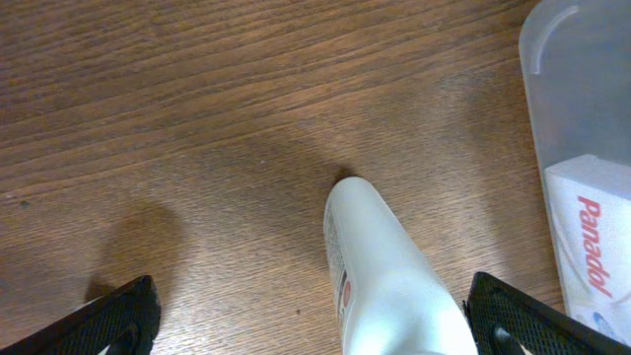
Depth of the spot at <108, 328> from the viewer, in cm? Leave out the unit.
7.3
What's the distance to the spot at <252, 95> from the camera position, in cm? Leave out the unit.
14.7
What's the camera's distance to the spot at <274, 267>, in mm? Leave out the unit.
169
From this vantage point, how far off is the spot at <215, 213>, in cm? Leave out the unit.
15.9
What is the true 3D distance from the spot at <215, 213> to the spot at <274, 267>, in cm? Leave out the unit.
4.2
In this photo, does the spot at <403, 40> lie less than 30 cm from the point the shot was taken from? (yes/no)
yes
